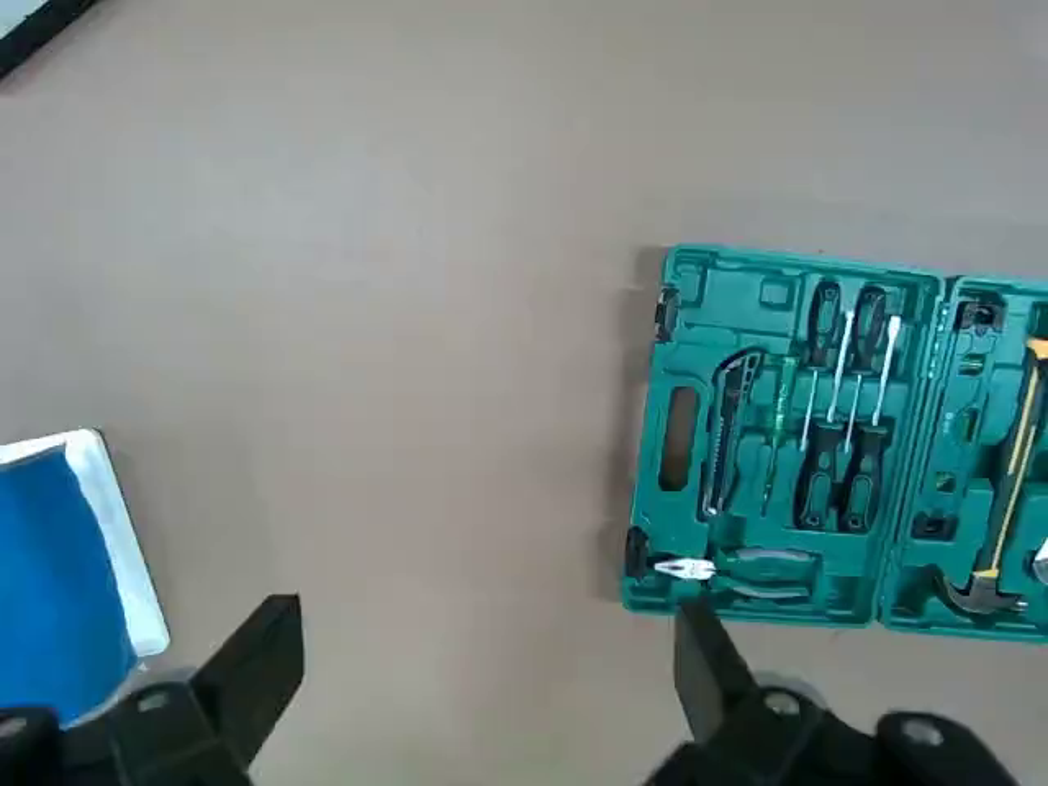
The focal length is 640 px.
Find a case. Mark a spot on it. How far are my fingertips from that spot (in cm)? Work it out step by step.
Where the fingertips would meet: at (493, 608), depth ≈ 15.6 cm
Case: at (907, 524), depth ≈ 60.8 cm
Forward = object depth - fingertip depth = 60.8 - 15.6 = 45.2 cm
Right of the fingertips ≈ 37.6 cm
Down from the fingertips ≈ 6.8 cm
Distance = √(forward² + right² + down²) = √(45.2² + 37.6² + 6.8²) = 59.2 cm
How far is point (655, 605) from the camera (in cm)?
62.9
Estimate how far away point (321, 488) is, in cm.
62.4
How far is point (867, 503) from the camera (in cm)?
60.7
